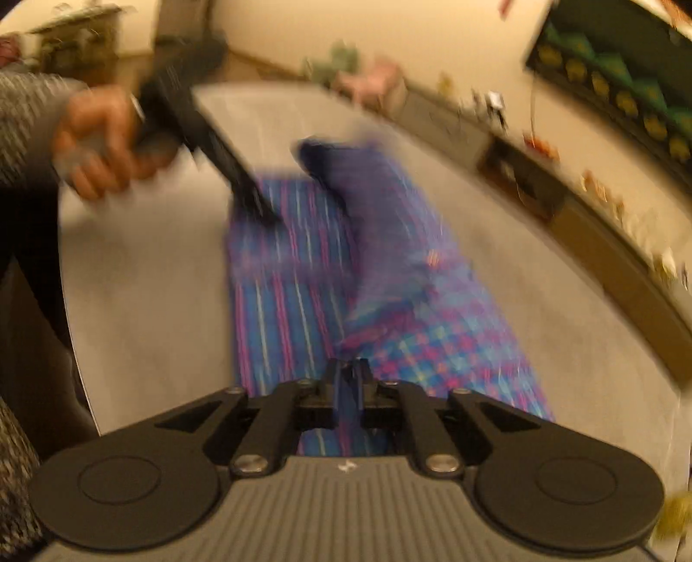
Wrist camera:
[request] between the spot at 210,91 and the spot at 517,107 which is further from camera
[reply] The spot at 517,107.
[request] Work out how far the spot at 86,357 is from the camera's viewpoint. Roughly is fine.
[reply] 0.14 meters.
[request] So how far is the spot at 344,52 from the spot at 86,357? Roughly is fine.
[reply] 2.57 meters.
